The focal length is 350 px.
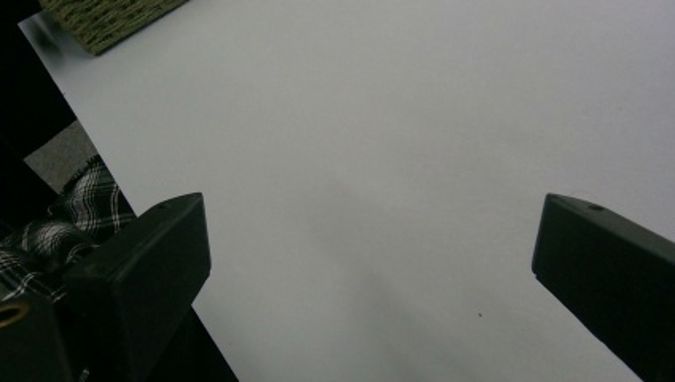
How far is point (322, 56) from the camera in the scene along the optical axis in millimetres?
284

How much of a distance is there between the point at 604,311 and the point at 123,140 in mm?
318

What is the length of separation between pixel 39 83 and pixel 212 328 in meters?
1.232

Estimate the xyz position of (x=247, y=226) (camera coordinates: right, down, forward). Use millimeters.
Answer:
(-56, 23, 217)

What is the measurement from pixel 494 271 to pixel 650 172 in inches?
4.00

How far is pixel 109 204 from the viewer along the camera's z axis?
34.7cm

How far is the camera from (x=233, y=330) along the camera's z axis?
186 millimetres

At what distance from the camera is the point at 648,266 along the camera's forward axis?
64 millimetres

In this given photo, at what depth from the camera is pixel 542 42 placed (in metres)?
0.245

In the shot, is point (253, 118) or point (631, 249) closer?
point (631, 249)

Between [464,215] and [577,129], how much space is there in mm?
89

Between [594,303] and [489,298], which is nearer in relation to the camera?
[594,303]

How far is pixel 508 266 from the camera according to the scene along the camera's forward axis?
0.174m

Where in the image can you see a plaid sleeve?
[48,228]

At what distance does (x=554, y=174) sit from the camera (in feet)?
0.635

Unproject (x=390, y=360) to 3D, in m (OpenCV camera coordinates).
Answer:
(0.026, 0.081, 0.164)

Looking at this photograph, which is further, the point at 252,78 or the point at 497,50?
the point at 252,78

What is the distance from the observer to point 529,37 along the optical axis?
0.250m
